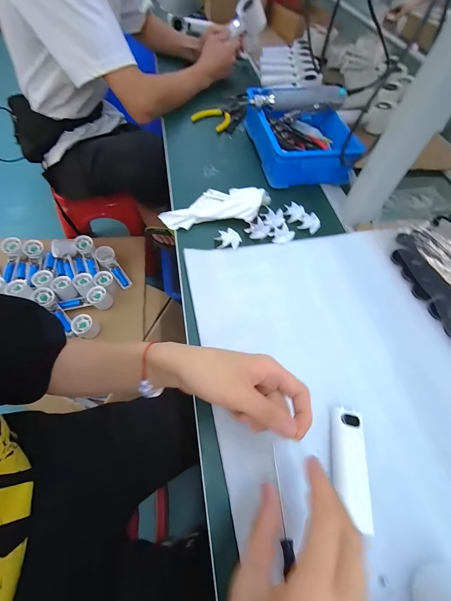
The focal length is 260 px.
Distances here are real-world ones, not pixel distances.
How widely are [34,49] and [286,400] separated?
89.8 cm

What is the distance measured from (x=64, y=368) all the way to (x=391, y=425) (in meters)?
0.396

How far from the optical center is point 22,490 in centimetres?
26.2

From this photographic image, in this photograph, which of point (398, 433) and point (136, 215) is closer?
point (398, 433)

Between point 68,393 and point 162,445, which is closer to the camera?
point 68,393

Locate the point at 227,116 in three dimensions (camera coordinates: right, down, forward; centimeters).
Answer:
(0.6, -43.2, 60.9)

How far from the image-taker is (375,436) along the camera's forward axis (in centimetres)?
31.4

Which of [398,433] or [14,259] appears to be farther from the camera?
[14,259]

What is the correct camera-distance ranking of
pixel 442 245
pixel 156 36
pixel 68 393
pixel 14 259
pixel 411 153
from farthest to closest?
pixel 14 259 → pixel 156 36 → pixel 442 245 → pixel 411 153 → pixel 68 393

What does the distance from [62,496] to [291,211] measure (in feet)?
1.856

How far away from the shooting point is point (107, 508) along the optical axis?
1.277 feet

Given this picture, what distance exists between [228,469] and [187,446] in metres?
0.210

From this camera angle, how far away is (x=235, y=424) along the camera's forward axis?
288 mm

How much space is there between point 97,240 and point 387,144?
900 millimetres

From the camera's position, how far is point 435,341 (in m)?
0.350

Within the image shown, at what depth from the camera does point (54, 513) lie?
1.179 ft

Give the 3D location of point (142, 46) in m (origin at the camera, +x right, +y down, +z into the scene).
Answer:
(-0.240, -0.739, 0.755)

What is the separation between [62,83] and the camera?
1.940 feet

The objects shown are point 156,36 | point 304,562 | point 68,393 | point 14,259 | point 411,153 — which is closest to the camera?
point 304,562

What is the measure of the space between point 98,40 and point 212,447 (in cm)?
76.2

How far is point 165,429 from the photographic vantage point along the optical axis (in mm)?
451

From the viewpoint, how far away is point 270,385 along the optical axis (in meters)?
0.234

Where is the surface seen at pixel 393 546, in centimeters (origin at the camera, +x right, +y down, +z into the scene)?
(15.7, 23.0, 24.3)
